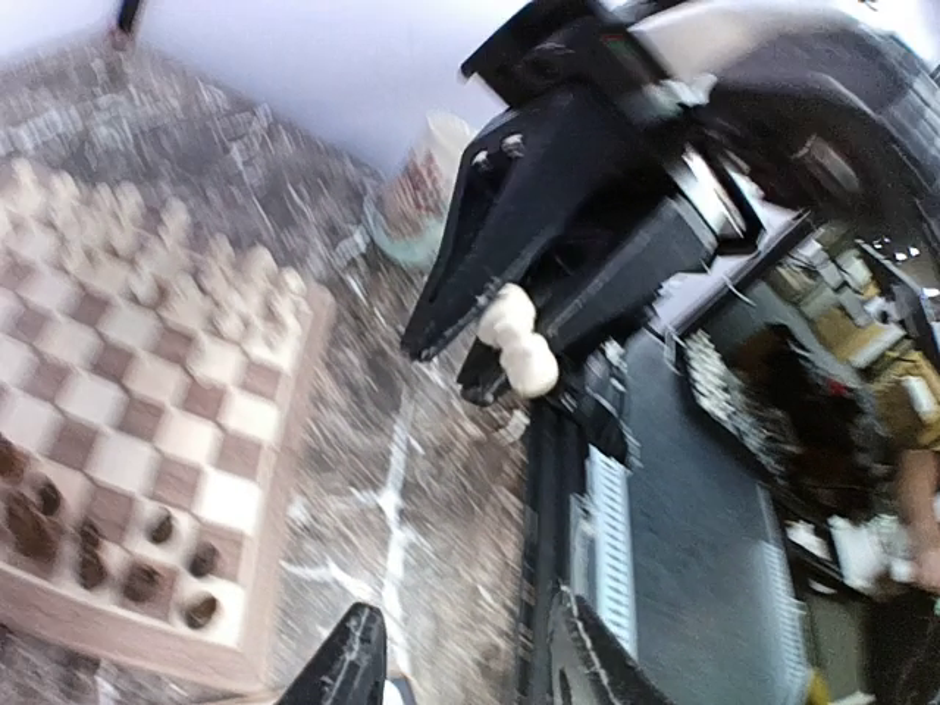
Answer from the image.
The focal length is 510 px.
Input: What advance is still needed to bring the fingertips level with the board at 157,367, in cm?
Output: 17.7 centimetres
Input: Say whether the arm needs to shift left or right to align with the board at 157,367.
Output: left
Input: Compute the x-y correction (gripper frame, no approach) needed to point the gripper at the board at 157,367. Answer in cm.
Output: left by 18.4 centimetres, down by 2.9 centimetres
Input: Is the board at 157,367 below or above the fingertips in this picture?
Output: above
